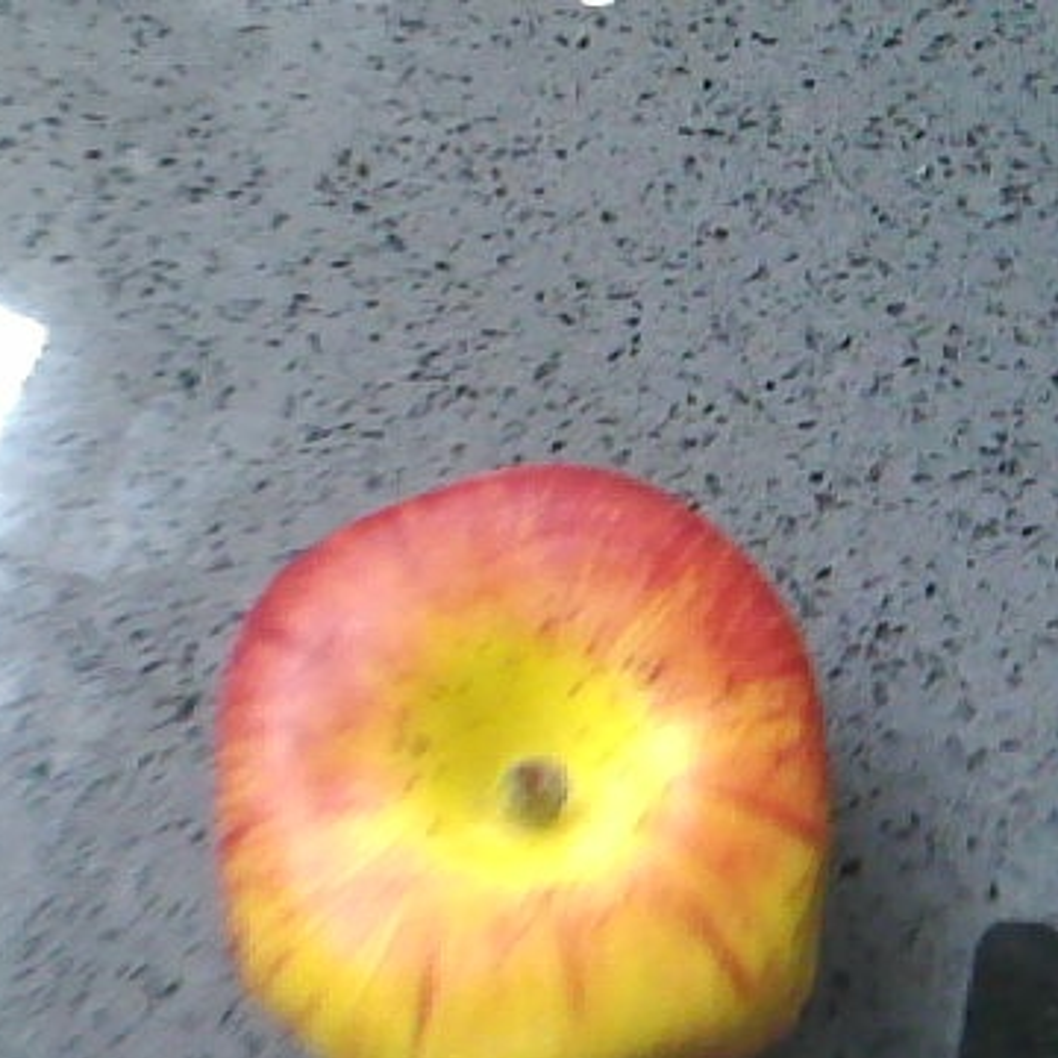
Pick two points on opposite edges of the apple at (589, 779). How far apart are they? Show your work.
Real size ≈ 6.3 cm
Opposite edges: (221, 877), (821, 719)
Apparent size = √((821 − 221)² + (877 − 719)²) = 620 px
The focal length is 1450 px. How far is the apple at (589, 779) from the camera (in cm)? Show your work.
Distance from the camera = focal length × real size ÷ apparent size = 1450 × 6.3 ÷ 620 = 14.7 cm
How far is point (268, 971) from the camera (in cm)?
14.5
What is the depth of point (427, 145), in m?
0.233
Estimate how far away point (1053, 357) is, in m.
0.224
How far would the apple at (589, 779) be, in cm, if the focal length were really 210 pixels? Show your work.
Distance from the camera = focal length × real size ÷ apparent size = 210 × 6.3 ÷ 620 = 2.1 cm
